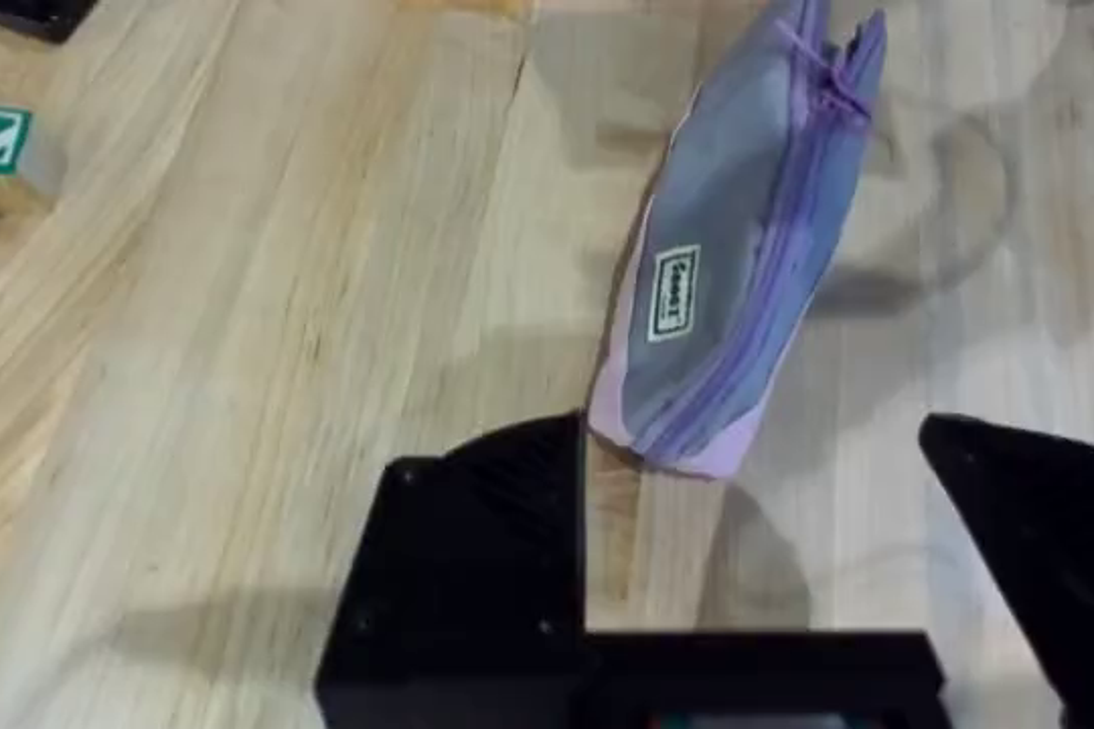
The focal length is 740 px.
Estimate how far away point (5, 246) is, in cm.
29.8
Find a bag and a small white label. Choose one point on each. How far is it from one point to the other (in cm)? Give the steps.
Bag: pixel (754, 185), depth: about 27.8 cm
Small white label: pixel (673, 262), depth: about 30.2 cm
Difference across the image: about 3.8 cm
Depth difference = 30.2 - 27.8 = 2.4 cm
Straight-line distance = sqrt(difference across the image^2 + depth difference^2) = sqrt(3.8^2 + 2.4^2) = 4.5 cm
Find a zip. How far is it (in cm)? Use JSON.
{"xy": [706, 391], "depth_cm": 27.2}
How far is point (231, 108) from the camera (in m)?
0.339
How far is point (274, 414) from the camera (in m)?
0.298
